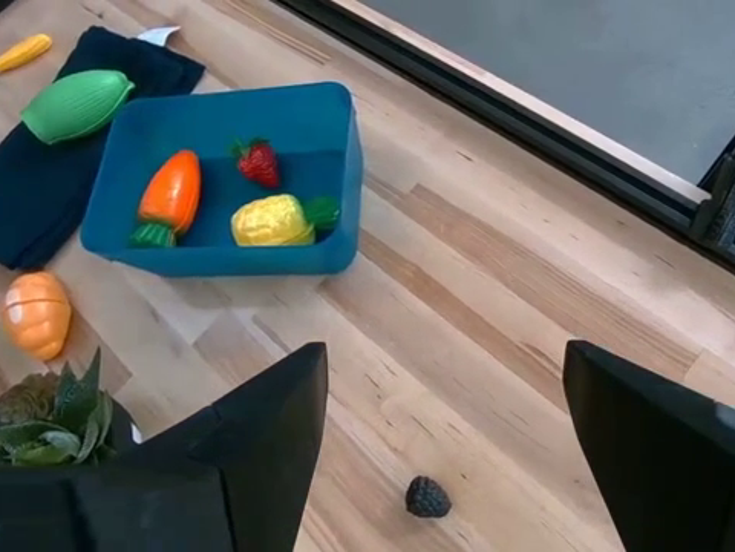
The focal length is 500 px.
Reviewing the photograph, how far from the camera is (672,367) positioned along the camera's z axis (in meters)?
0.297

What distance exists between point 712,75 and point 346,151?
1.423 metres

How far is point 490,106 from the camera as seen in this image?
1.252ft

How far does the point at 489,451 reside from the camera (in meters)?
0.306

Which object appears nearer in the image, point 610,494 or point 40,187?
point 610,494

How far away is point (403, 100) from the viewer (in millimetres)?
413

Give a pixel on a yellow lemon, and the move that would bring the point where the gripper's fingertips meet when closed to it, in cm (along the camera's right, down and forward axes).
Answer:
(273,223), offset (-8.2, -5.4, 23.5)

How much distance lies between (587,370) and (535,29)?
1631 mm

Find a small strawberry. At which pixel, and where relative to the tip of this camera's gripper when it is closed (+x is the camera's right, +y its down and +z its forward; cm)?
(254, 160), offset (-10.4, -10.7, 27.9)

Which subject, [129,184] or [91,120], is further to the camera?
[91,120]

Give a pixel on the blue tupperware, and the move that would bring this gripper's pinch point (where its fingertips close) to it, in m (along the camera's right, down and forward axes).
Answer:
(212, 253), offset (-0.120, -0.033, 0.227)

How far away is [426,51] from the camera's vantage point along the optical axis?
407 mm

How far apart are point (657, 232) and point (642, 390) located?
30.1 cm

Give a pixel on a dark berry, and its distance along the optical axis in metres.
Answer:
[427, 496], 0.288 metres

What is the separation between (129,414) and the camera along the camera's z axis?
1.127ft

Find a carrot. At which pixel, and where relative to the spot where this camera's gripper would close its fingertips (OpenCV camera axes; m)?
(169,192), offset (-0.168, -0.082, 0.281)

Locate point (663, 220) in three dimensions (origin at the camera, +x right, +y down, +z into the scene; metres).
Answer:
(0.200, -0.038, 0.320)

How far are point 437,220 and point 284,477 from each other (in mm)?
305

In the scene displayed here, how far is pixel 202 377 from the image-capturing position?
0.369m

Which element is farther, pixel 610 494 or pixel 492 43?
pixel 492 43

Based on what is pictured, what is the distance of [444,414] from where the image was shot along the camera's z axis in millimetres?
320

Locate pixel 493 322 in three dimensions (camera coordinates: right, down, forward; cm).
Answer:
(8.6, 3.2, 33.3)
